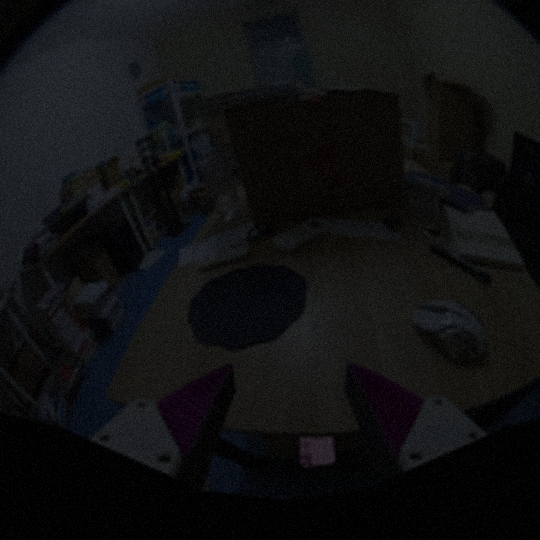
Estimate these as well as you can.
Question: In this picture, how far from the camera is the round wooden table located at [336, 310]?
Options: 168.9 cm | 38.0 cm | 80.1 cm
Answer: 38.0 cm

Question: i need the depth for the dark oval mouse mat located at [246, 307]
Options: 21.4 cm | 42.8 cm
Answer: 42.8 cm

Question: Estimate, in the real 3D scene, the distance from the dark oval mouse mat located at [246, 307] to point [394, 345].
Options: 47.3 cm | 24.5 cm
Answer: 24.5 cm

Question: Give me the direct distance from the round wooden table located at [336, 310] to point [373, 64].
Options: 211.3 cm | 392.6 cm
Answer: 392.6 cm

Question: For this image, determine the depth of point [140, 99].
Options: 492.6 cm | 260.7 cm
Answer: 260.7 cm

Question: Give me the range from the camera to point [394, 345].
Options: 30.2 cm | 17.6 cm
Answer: 30.2 cm

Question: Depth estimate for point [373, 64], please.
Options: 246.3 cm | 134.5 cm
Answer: 246.3 cm

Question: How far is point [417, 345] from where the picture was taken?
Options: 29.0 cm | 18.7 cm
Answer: 29.0 cm

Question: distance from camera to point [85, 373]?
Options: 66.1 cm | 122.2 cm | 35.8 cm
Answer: 122.2 cm

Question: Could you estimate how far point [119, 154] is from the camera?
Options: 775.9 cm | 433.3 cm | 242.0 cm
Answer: 242.0 cm

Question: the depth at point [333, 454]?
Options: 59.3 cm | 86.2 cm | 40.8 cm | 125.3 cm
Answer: 40.8 cm

